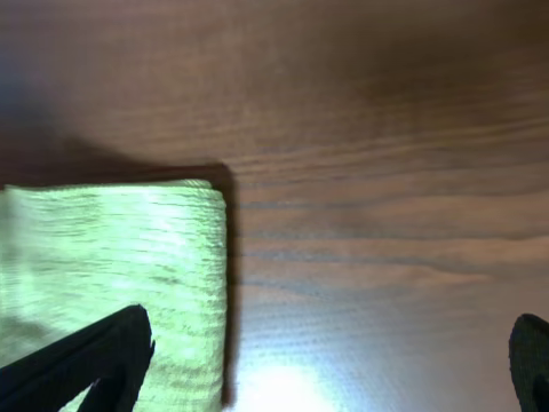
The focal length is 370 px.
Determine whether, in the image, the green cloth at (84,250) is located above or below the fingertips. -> In the image, the green cloth at (84,250) is above the fingertips.
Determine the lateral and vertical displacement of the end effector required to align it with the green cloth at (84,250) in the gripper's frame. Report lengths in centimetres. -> Move 14.3 cm to the left and 4.2 cm down.
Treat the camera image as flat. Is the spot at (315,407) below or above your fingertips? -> In the camera image, the spot at (315,407) is below the fingertips.
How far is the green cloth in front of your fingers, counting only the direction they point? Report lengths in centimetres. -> About 11.2 cm.
